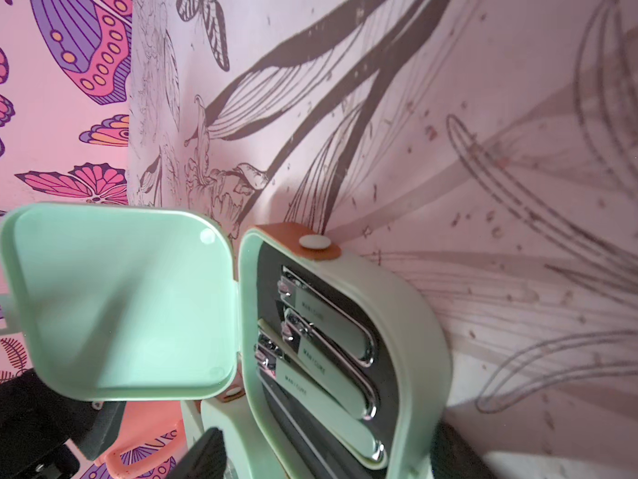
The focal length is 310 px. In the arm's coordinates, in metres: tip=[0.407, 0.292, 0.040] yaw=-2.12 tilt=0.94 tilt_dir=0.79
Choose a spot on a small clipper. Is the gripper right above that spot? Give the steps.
Small clipper: at (300, 297)
Where the gripper would land: (357, 429)
Error right in the picture ≈ -0.030 m
Error up in the picture ≈ 0.034 m
Picture right, in the arm's axes = (cos(yaw), sin(yaw)) = (cos(-2.12), sin(-2.12)) = (-0.522, -0.853)
Picture up, in the arm's axes = (-sin(yaw), cos(yaw)) = (0.853, -0.522)
Move = error right × picture right + error up × picture up = -0.030 × (-0.522, -0.853) + 0.034 × (0.853, -0.522) = (0.045, 0.008) m
New position = tip + move = (0.407, 0.292) + (0.045, 0.008) = (0.452, 0.300) m
Distance to move = √(0.045² + 0.008²) = 0.046 m
Lined up (within 0.02 m)? 0.046 ≥ 0.02, so no
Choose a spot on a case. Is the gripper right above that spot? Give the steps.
Case: at (129, 306)
Where the gripper would land: (357, 429)
Error right in the picture ≈ -0.118 m
Error up in the picture ≈ 0.012 m
Picture right, in the arm's axes = (cos(yaw), sin(yaw)) = (cos(-2.12), sin(-2.12)) = (-0.522, -0.853)
Picture up, in the arm's axes = (-sin(yaw), cos(yaw)) = (0.853, -0.522)
Move = error right × picture right + error up × picture up = -0.118 × (-0.522, -0.853) + 0.012 × (0.853, -0.522) = (0.072, 0.094) m
New position = tip + move = (0.407, 0.292) + (0.072, 0.094) = (0.479, 0.386) m
Distance to move = √(0.072² + 0.094²) = 0.118 m
Lined up (within 0.02 m)? 0.118 ≥ 0.02, so no
